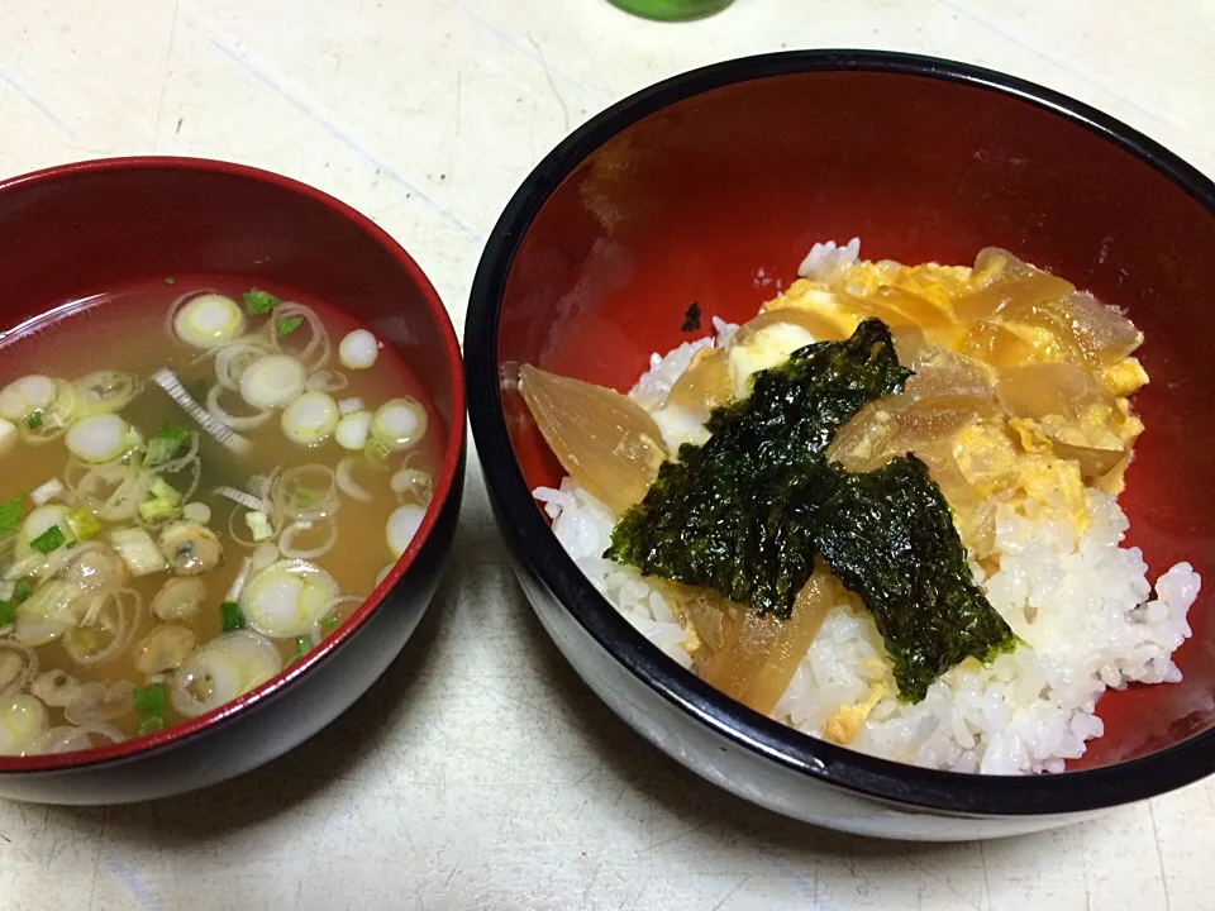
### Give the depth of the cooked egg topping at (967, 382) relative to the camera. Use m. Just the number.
0.290

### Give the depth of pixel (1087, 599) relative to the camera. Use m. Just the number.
0.277

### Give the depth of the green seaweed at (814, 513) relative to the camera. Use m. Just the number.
0.264

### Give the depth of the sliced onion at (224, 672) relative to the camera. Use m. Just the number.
0.257

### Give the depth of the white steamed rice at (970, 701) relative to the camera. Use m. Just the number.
0.265

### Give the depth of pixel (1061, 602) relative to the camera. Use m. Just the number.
0.276

